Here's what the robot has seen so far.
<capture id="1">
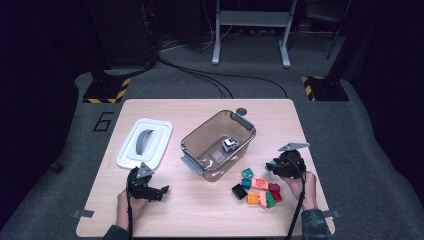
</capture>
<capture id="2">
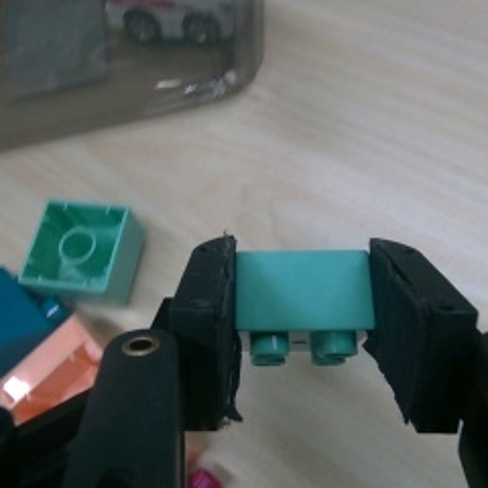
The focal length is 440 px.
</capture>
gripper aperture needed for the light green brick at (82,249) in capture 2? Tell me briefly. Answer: Approximately 36 mm.
